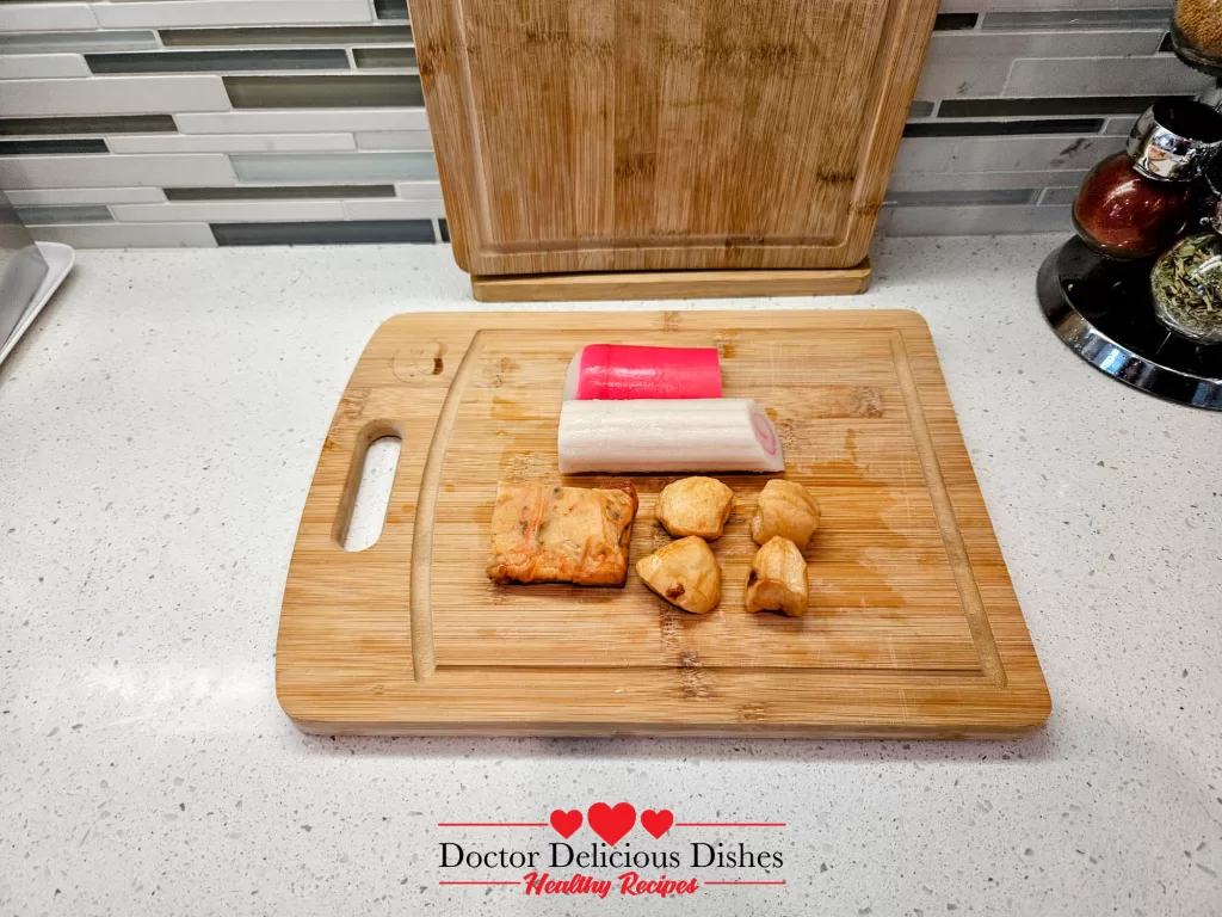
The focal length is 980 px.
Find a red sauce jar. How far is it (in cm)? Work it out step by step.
Pixel: (1129, 210)
Opposite edges: (1073, 203), (1186, 216)
Apparent size = √((1186 − 1073)² + (216 − 203)²) = 114 px
True size ≈ 6.1 cm
Depth = focal length × true size / apparent size = 980 × 6.1 / 114 = 52.4 cm
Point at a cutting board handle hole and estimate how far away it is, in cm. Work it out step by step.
Pixel: (371, 491)
Opposite edges: (356, 551), (386, 429)
Apparent size = √((386 − 356)² + (551 − 429)²) = 126 px
True size ≈ 6.6 cm
Depth = focal length × true size / apparent size = 980 × 6.6 / 126 = 51.3 cm
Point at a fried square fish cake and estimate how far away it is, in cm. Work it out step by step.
Pixel: (561, 535)
Opposite edges: (493, 539), (630, 530)
Apparent size = √((630 − 493)² + (539 − 530)²) = 137 px
True size ≈ 6.5 cm
Depth = focal length × true size / apparent size = 980 × 6.5 / 137 = 46.5 cm
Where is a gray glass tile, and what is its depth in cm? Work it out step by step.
Pixel: (216, 60)
Opposite edges: (87, 62), (346, 57)
Apparent size = √((346 − 87)² + (62 − 57)²) = 259 px
True size ≈ 15.0 cm
Depth = focal length × true size / apparent size = 980 × 15.0 / 259 = 56.8 cm
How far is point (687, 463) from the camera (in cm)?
49.7
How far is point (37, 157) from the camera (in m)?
0.610
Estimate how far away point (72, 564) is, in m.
0.500
